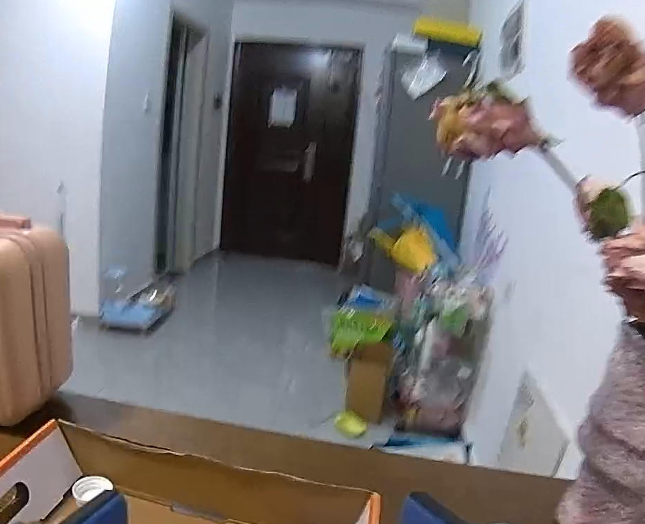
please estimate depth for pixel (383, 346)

about 2413 mm

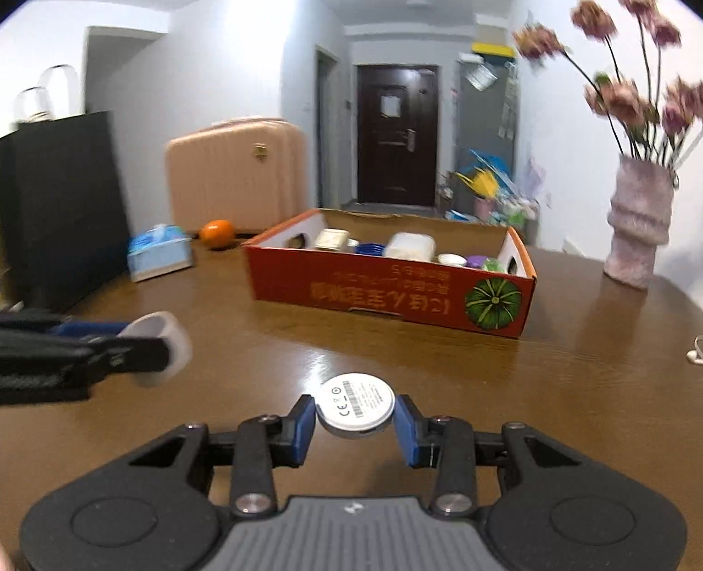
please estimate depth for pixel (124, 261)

about 565 mm

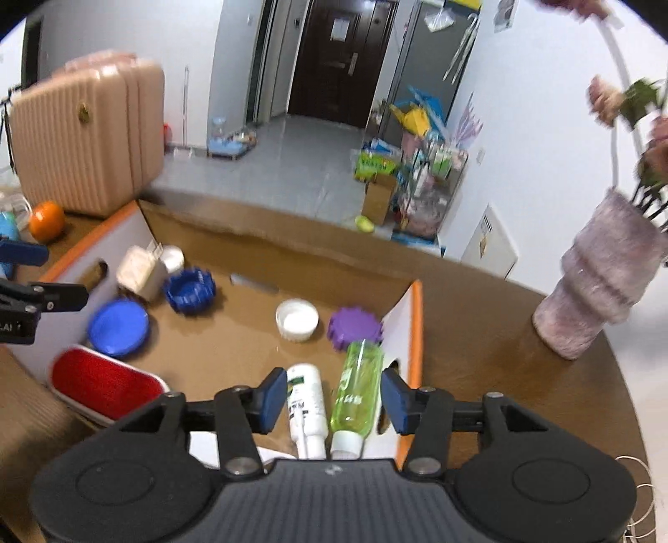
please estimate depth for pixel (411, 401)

about 103 mm

